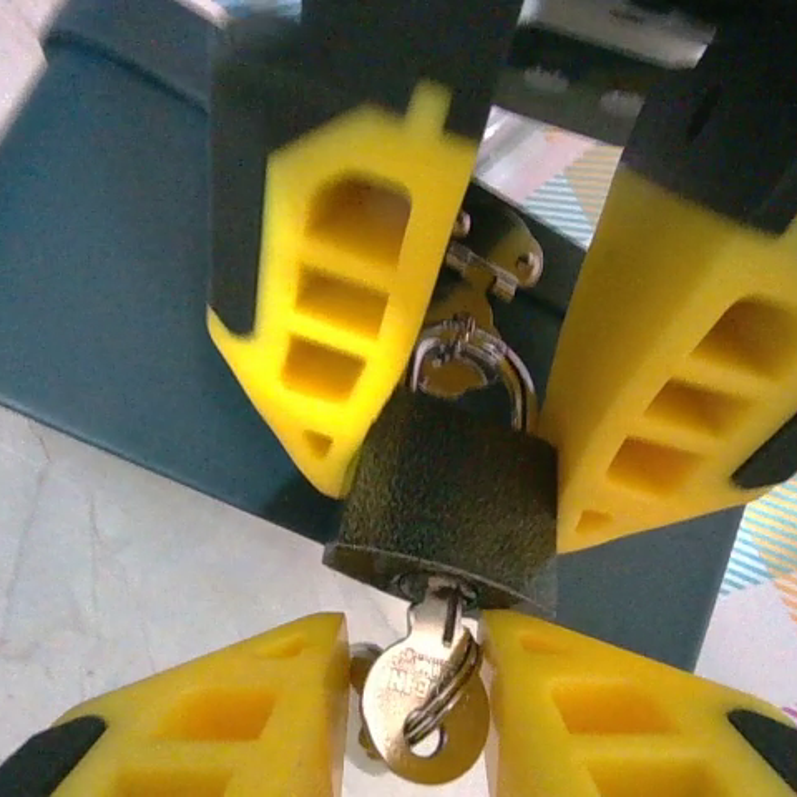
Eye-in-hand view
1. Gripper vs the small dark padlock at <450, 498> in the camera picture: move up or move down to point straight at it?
up
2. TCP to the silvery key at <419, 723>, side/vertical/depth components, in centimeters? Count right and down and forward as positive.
[0.1, 0.1, -1.1]
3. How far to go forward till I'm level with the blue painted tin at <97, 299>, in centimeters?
3.6
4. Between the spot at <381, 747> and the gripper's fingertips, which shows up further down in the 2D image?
the spot at <381, 747>
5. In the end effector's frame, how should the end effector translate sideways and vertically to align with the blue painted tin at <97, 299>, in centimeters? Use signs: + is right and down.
[-5.2, -4.0]
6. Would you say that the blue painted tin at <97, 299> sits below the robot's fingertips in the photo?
no
